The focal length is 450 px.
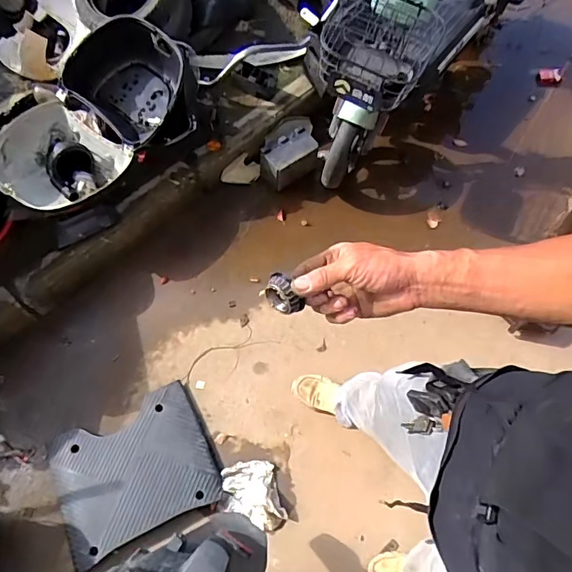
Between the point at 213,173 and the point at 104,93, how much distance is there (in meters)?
0.535

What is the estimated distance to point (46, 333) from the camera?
62.31 inches

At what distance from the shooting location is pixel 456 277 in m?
0.452

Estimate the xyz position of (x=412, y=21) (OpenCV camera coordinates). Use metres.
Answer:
(0.370, -0.774, 1.346)

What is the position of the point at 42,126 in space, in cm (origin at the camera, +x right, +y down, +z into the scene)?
(-95.1, -62.1, 178.5)

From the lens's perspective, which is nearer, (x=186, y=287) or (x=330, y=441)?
(x=330, y=441)

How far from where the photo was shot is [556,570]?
31.2 centimetres

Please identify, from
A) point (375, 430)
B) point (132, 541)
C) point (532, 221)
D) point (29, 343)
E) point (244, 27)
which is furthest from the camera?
point (244, 27)

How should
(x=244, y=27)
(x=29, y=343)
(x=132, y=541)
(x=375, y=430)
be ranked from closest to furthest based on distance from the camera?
(x=375, y=430)
(x=132, y=541)
(x=29, y=343)
(x=244, y=27)

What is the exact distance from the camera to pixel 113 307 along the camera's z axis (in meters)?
1.669

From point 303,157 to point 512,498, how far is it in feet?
5.082

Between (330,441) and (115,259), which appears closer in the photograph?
(330,441)

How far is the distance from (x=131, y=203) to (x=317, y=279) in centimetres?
140.7

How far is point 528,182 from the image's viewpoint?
5.974 ft

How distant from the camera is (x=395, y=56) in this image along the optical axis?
4.782 ft

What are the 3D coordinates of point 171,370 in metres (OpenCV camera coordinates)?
(-0.395, 0.294, 1.568)

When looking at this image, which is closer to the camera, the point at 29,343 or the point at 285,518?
the point at 285,518

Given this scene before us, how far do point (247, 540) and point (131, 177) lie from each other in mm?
1290

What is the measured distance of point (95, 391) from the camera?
156.9 cm

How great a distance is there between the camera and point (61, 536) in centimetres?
130.9

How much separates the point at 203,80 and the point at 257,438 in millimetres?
1460

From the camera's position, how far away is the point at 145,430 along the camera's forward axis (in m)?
1.379

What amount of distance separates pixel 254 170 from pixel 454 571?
166.8cm
